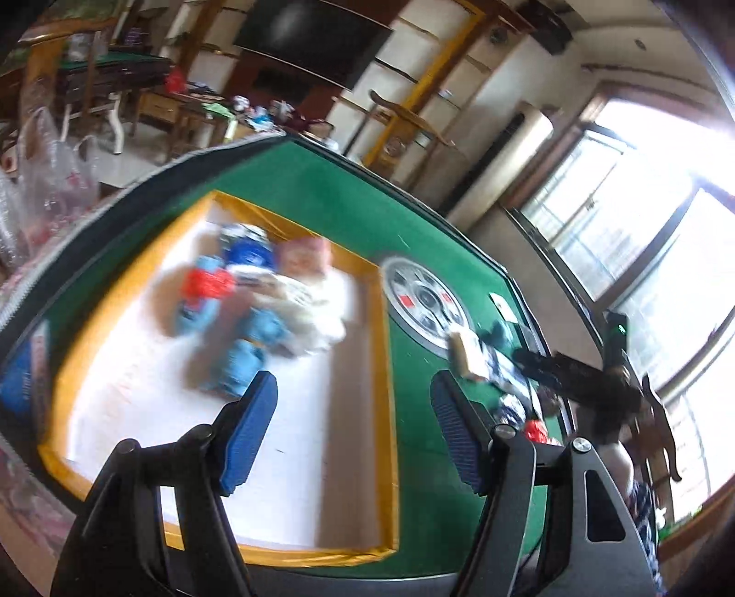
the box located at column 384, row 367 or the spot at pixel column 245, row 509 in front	The spot at pixel column 245, row 509.
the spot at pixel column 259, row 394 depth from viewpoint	96 mm.
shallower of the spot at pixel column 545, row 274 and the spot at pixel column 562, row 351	The spot at pixel column 562, row 351.
